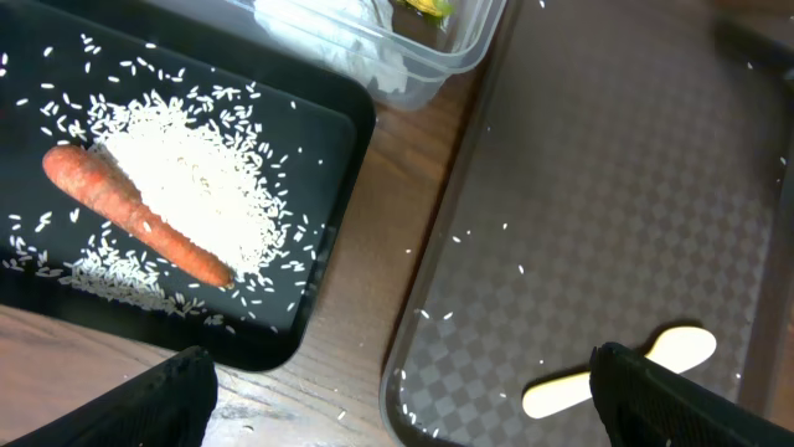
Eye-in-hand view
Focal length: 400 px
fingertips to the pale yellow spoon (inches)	12
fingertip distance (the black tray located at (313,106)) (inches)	9
